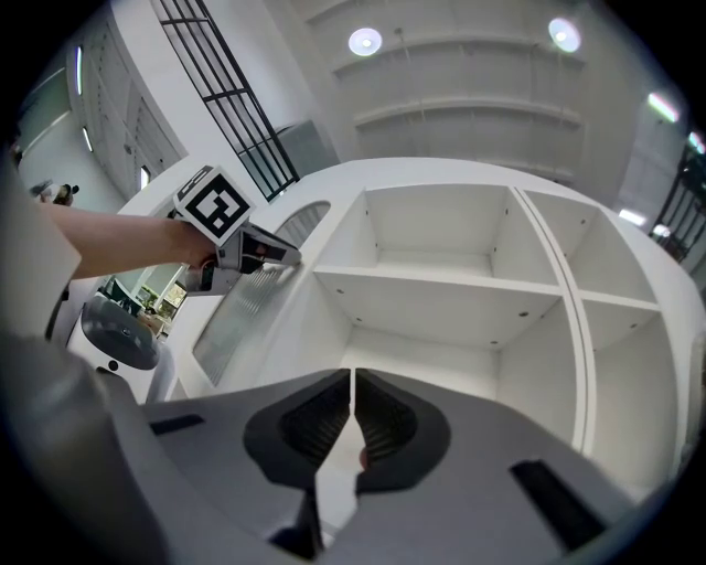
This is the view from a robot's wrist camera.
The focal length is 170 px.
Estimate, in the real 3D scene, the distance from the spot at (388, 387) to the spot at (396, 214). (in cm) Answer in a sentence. Taking depth into account, the spot at (388, 387) and the spot at (396, 214) are 49.2 cm apart.
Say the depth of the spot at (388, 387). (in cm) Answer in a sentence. The spot at (388, 387) lies at roughly 7.5 cm from the camera.
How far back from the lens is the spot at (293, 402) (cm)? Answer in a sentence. The spot at (293, 402) is at a depth of 6.1 cm.
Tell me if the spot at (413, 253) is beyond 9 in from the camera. Yes.
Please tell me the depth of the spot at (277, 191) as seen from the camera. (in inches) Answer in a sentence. The depth of the spot at (277, 191) is 79.7 in.
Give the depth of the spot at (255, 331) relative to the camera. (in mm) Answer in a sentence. The distance between the lens and the spot at (255, 331) is 235 mm.
